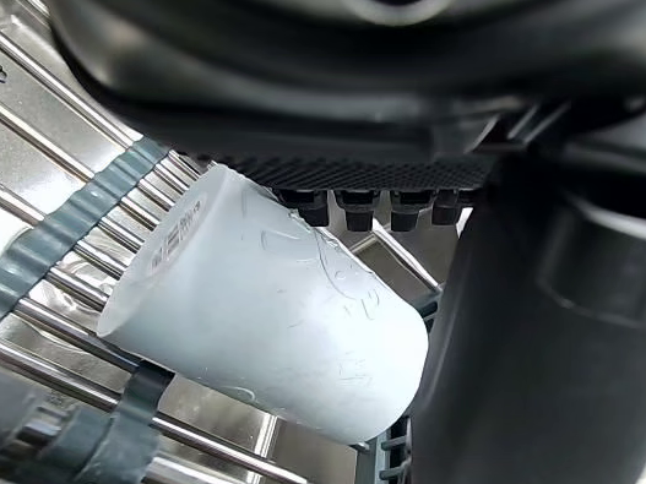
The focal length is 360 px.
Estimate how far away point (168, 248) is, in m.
0.12
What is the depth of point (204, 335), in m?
0.11
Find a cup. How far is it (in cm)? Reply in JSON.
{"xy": [271, 317], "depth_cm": 11.6}
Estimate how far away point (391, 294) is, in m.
0.14
